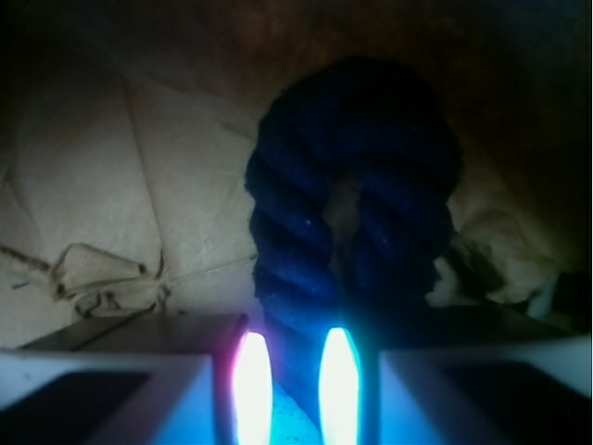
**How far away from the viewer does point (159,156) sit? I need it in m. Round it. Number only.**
0.09

